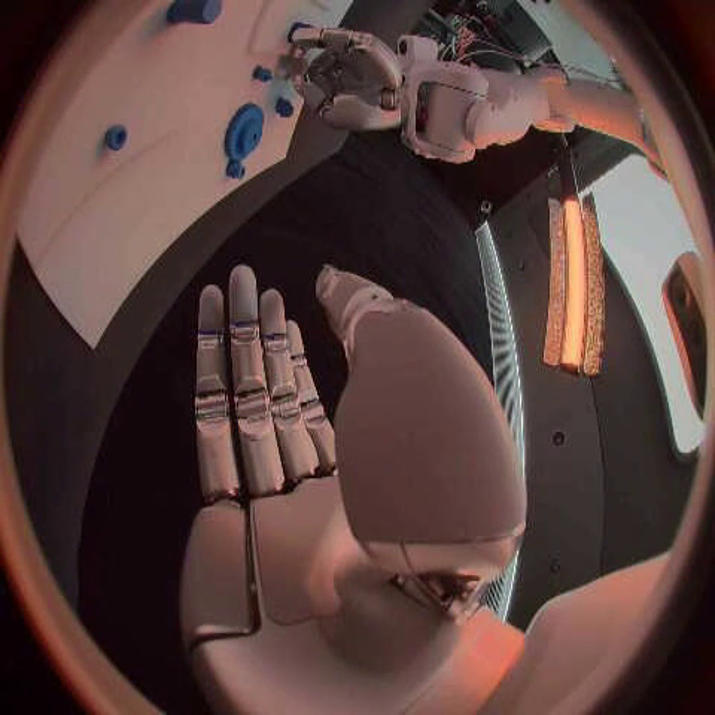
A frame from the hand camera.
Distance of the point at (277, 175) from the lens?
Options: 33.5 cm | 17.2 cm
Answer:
33.5 cm
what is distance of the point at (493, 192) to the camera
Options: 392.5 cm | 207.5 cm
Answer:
207.5 cm
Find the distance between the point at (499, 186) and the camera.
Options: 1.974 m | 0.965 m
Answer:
1.974 m
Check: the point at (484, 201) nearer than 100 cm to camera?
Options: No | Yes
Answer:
No
